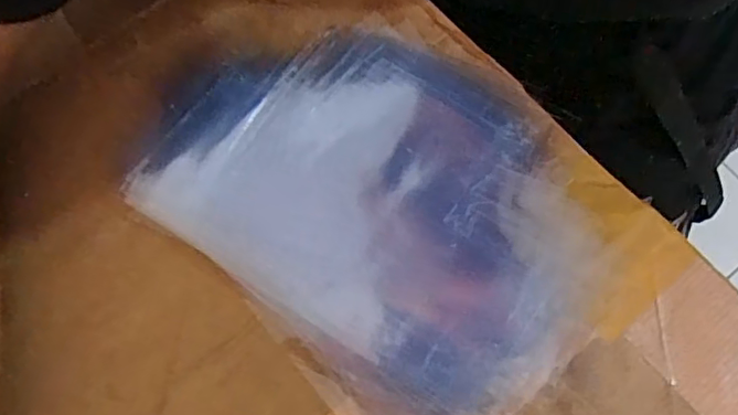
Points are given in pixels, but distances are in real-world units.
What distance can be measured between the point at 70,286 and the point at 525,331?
7.49 inches

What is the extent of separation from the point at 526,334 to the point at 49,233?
208mm

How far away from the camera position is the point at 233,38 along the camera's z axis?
0.317m

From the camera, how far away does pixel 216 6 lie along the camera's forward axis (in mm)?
325

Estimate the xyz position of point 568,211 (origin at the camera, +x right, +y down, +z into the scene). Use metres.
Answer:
(0.086, 0.001, 0.254)

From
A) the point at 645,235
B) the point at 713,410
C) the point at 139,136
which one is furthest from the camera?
the point at 139,136

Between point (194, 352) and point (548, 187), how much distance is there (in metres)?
0.161

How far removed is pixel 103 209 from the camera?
11.67 inches

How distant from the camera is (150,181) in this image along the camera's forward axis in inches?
11.41

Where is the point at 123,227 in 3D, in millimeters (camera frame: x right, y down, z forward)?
(-104, 9, 292)

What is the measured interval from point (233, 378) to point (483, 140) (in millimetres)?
141

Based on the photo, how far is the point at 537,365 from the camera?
232mm

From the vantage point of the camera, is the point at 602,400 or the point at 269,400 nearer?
the point at 602,400

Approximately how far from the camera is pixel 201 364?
26.1cm

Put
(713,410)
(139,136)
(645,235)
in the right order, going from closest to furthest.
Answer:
(713,410), (645,235), (139,136)

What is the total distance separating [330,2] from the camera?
0.320 m

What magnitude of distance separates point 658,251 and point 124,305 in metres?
0.223

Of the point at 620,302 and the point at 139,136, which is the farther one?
the point at 139,136

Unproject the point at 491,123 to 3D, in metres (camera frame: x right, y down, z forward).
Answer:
(0.055, -0.038, 0.271)

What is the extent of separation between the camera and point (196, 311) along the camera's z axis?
0.270 metres

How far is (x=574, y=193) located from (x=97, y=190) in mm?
210

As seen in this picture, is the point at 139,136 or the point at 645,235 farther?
the point at 139,136

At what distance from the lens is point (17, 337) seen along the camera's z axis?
0.907 ft
